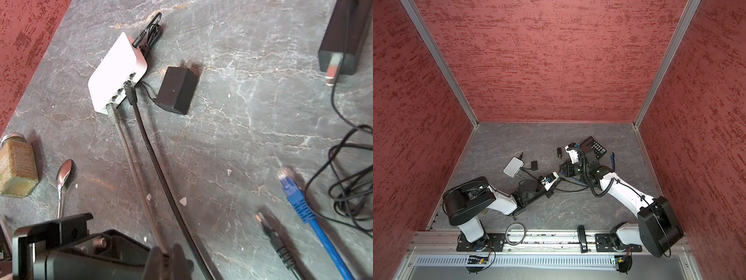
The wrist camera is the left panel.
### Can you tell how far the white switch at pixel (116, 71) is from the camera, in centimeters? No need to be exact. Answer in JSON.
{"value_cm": 35}

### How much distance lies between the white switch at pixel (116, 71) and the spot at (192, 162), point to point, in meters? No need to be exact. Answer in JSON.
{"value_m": 0.17}

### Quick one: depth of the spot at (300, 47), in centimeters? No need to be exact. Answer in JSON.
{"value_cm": 25}

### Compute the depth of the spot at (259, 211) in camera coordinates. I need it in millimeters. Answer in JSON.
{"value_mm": 236}

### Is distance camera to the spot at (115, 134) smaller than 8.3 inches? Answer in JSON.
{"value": false}

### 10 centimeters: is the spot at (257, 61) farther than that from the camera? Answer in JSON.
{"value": true}

